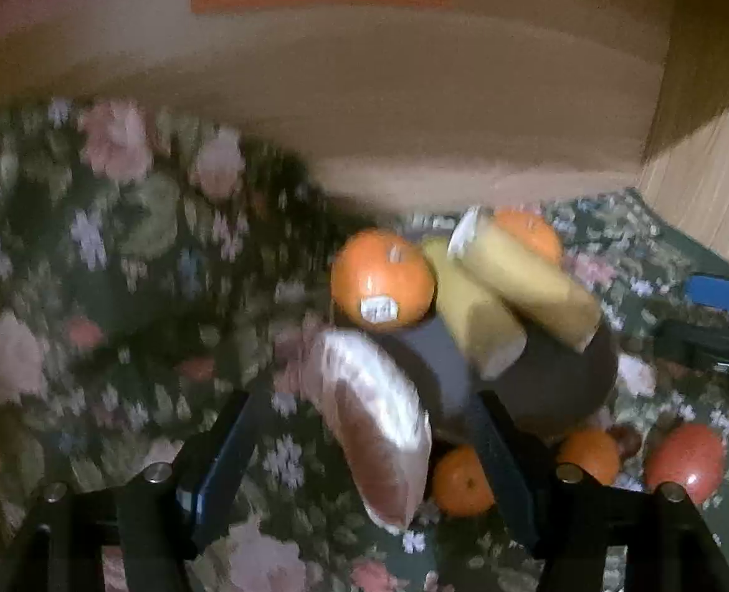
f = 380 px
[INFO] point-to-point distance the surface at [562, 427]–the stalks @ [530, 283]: 0.08m
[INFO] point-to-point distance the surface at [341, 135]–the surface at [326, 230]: 0.08m
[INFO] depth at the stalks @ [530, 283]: 0.20m
